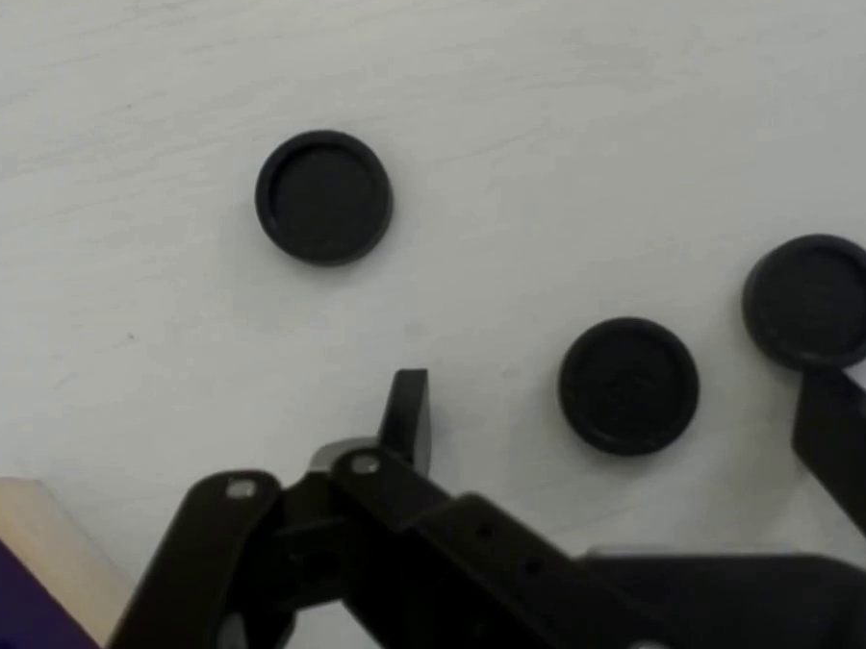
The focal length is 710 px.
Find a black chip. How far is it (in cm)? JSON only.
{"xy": [323, 199], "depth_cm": 16.3}
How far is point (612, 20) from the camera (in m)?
0.169
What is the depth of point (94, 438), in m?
0.165
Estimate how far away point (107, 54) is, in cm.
17.3
